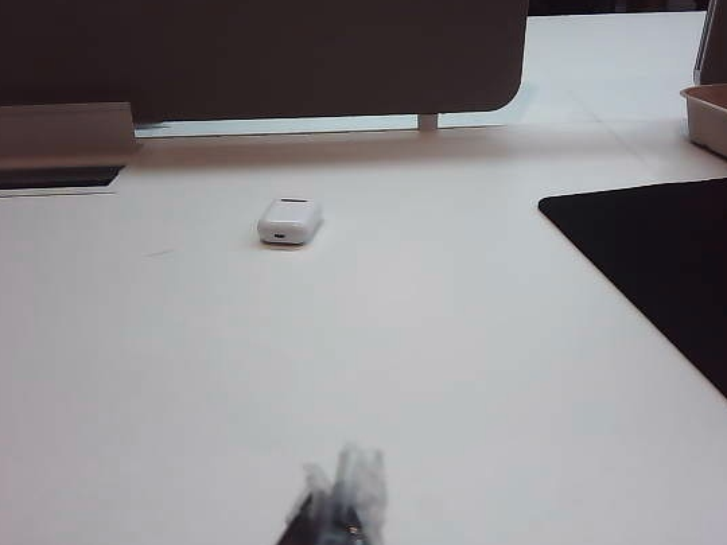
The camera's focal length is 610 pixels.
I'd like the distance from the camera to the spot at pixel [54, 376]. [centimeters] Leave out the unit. 36
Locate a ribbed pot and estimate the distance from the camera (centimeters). not in the image
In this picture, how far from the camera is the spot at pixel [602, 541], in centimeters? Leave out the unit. 25
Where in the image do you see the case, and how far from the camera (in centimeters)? [287, 221], 47 centimetres
